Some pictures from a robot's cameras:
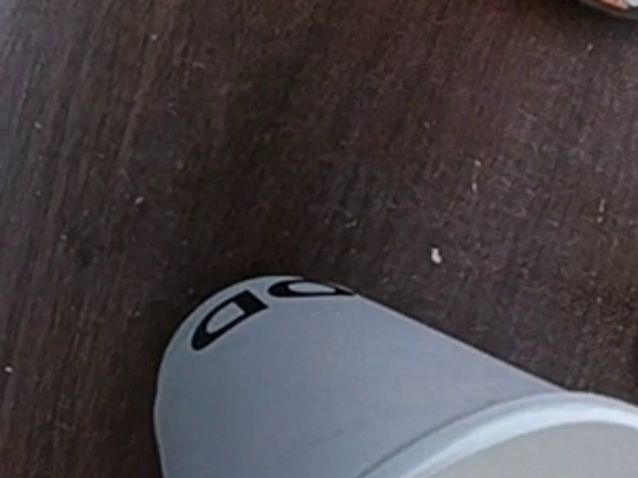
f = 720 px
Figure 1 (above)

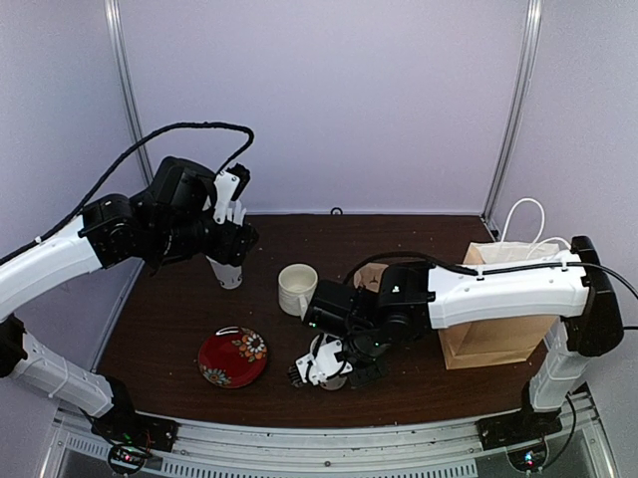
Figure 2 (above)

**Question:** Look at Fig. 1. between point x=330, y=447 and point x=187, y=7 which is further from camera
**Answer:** point x=187, y=7

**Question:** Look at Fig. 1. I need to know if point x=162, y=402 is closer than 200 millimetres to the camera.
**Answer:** yes

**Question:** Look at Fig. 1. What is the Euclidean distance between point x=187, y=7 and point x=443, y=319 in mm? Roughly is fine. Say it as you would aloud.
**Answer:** one hundred seventeen millimetres

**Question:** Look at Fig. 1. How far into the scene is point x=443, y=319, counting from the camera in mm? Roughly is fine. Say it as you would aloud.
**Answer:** two hundred eighteen millimetres

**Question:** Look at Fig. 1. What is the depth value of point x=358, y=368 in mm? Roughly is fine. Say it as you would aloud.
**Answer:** one hundred ten millimetres

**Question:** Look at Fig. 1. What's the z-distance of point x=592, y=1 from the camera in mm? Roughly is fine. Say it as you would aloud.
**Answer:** two hundred millimetres

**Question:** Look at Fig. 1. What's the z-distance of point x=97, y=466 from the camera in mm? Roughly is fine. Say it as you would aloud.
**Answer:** one hundred eighty-two millimetres

